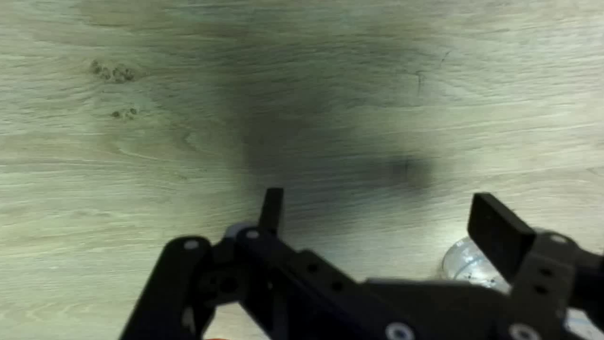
Check whether the distance from the camera to the spot at pixel x=377, y=303 exceeds 6 centimeters. Answer yes or no. Answer: Yes
depth check: the spot at pixel x=302, y=216 beyond the spot at pixel x=367, y=40? Answer yes or no. Answer: Yes
Which one is deeper in the image, the spot at pixel x=515, y=308 or the spot at pixel x=94, y=134? Tell me briefly. Answer: The spot at pixel x=94, y=134 lies farther out.
Depth reading at the spot at pixel x=294, y=209? Tell me briefly. Answer: I'd say 27.2 centimeters.
I'd like the distance from the camera to the spot at pixel x=154, y=138. Tell me briefly. Answer: I'd say 23.9 centimeters.
